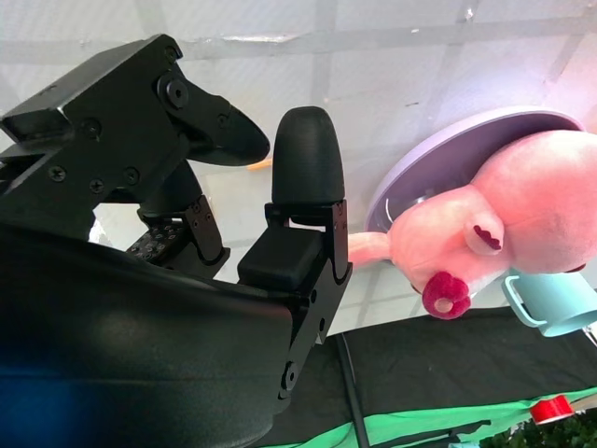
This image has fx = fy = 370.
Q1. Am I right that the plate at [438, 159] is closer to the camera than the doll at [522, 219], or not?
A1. nope

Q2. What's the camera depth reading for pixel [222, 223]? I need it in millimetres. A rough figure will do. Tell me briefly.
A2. About 318 millimetres from the camera.

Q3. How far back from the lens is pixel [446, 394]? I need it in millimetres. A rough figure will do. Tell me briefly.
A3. Its depth is about 855 millimetres.

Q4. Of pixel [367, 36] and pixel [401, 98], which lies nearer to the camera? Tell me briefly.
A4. Pixel [367, 36] sits closer.

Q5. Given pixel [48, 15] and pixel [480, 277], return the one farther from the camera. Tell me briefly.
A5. Pixel [480, 277] is farther.

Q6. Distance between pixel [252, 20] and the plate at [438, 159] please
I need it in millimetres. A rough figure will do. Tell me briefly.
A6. They're about 186 millimetres apart.

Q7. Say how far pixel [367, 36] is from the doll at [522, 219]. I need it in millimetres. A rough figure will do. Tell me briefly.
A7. roughly 160 millimetres

